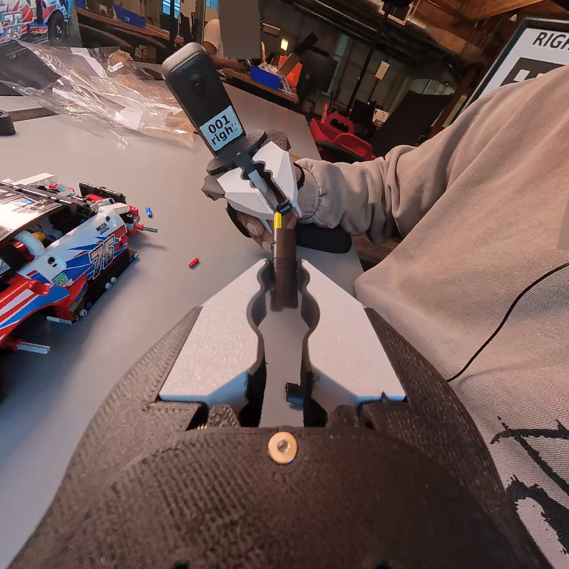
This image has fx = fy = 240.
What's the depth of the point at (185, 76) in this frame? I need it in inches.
8.1 in
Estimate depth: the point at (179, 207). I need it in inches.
13.7 in
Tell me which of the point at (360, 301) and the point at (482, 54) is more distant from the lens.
the point at (482, 54)
